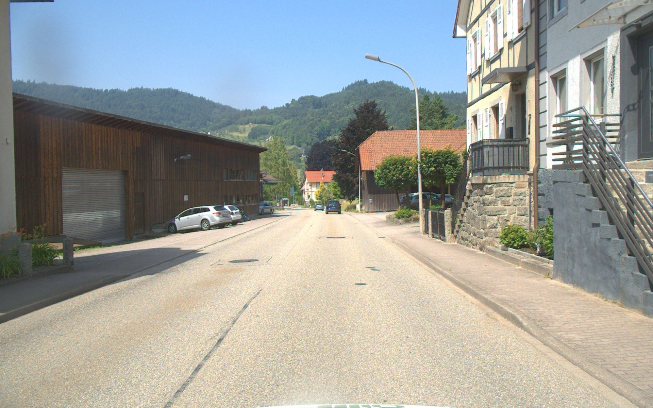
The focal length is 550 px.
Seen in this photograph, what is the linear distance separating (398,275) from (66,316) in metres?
6.34

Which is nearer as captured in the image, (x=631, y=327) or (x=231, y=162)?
(x=631, y=327)

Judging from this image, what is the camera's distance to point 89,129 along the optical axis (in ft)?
102

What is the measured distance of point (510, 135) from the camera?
16.0m

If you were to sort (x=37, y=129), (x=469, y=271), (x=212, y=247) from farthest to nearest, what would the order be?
(x=37, y=129) → (x=212, y=247) → (x=469, y=271)

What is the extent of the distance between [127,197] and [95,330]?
29764 mm

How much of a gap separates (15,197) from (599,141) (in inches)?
515

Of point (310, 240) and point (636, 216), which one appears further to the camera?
point (310, 240)

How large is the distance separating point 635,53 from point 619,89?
0.65 meters

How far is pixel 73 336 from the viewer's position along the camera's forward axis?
662 centimetres

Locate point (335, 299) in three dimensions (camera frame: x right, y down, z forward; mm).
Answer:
(54, 1484, 8688)

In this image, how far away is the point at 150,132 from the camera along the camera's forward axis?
37.2 meters

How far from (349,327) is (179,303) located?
3227mm

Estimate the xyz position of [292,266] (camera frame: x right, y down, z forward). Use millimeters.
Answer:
(-913, 1476, 12878)

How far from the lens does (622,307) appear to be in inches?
286

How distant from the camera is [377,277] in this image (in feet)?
36.9

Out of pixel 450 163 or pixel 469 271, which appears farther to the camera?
pixel 450 163

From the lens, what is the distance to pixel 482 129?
19.1m

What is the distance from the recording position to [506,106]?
54.8 feet

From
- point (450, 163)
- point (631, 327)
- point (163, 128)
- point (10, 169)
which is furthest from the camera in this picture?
point (163, 128)

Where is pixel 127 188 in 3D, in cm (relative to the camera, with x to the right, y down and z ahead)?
(-1305, -73, 3502)

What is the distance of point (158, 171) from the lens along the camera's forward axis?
38.6 meters

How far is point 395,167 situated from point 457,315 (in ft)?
81.4
